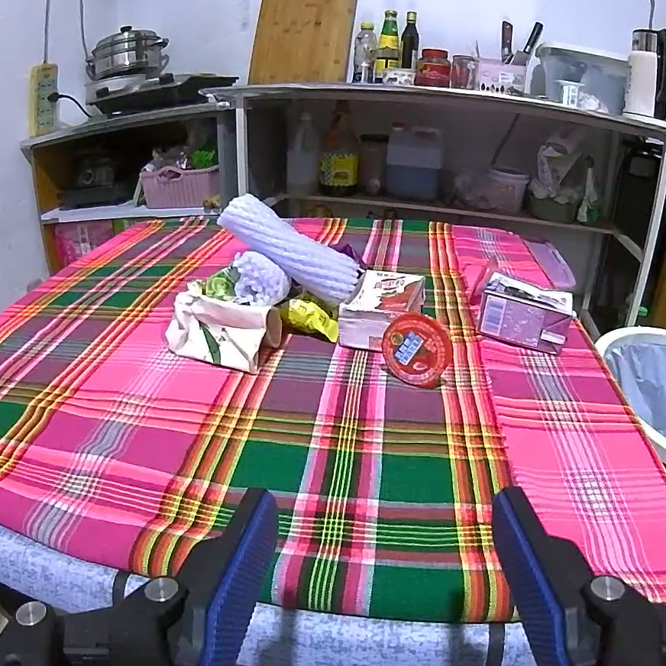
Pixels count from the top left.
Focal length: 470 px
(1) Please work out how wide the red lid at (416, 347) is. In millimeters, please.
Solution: 46
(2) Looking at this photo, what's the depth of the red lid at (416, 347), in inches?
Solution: 11.9
